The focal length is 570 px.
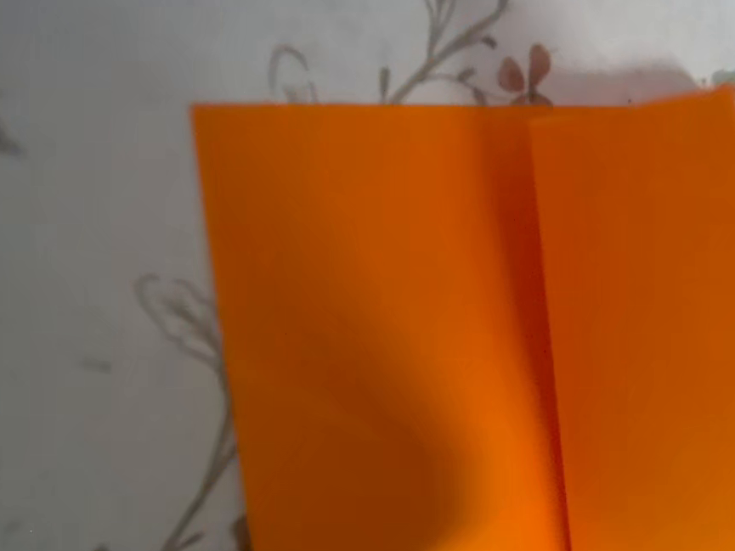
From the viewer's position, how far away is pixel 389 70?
0.245ft

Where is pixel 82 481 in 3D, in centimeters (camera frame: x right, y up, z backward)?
(-3.0, -2.1, -6.9)

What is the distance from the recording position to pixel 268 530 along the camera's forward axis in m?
0.082

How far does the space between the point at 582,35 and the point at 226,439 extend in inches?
3.00

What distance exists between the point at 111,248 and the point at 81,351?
0.011 meters

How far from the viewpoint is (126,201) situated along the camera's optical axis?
0.065 m

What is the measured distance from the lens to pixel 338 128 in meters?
0.073

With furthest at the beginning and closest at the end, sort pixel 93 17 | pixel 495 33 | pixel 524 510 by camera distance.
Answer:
pixel 524 510 > pixel 495 33 > pixel 93 17

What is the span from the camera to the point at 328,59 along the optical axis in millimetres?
71

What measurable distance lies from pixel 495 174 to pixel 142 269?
4.8 cm

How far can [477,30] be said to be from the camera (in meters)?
0.079

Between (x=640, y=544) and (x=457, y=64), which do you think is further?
(x=640, y=544)

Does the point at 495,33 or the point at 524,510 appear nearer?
the point at 495,33

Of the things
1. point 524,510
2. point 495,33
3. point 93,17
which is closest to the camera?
point 93,17

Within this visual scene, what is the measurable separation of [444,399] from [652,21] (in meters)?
0.072

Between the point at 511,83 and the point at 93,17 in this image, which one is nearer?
the point at 93,17

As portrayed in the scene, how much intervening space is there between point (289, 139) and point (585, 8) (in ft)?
0.171

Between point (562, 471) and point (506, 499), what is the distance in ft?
0.045

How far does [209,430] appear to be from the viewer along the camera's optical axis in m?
0.075

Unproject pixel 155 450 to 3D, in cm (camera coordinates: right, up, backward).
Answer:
(-2.4, -1.9, -7.2)

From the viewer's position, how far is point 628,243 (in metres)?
0.094

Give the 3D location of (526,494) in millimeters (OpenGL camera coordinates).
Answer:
(30, -39, -102)

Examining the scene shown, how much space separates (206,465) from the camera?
76 mm
